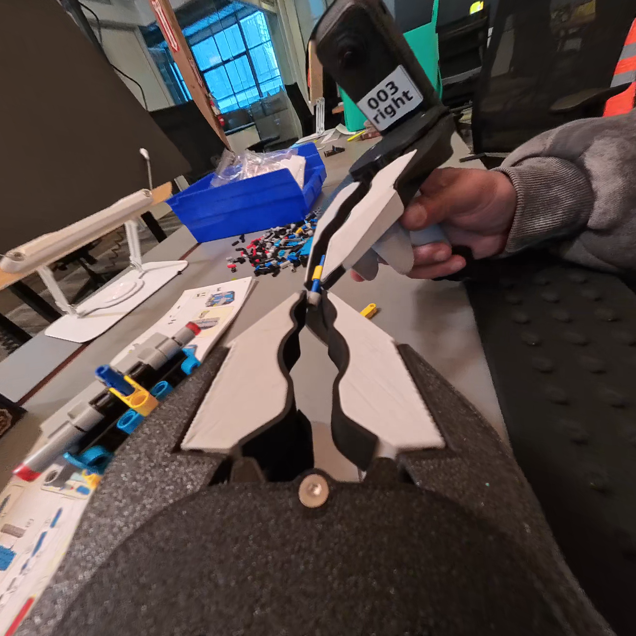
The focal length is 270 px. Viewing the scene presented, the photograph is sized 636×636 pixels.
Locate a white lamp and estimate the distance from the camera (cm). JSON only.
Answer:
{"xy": [85, 223], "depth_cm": 35.9}

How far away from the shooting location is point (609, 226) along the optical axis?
193 millimetres

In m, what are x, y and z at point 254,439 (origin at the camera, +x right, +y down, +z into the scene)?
(-0.015, 0.029, 0.065)

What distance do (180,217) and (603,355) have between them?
2.161 feet

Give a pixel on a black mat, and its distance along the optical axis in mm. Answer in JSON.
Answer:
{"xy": [568, 344], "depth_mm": 171}

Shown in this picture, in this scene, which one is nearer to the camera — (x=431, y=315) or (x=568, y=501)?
(x=568, y=501)

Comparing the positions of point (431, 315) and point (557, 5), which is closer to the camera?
point (431, 315)

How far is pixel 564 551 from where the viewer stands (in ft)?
0.365

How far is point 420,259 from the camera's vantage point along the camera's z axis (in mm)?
214

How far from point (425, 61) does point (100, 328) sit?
1430 mm

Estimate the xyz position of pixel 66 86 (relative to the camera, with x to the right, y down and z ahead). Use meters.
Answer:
(-0.368, -0.340, 0.391)

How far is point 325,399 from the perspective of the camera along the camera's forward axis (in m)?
0.213

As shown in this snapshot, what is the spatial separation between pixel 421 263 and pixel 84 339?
47.9 cm

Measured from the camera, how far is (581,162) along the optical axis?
0.645ft

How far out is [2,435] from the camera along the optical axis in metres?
0.287

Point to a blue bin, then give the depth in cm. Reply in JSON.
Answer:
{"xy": [248, 203], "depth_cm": 51.5}

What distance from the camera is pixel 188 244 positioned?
24.57 inches

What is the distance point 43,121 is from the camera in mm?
363

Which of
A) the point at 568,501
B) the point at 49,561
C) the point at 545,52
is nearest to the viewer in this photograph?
the point at 568,501

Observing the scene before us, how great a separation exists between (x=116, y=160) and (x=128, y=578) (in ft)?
1.811

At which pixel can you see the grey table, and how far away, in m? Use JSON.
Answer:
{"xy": [419, 330], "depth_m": 0.240}
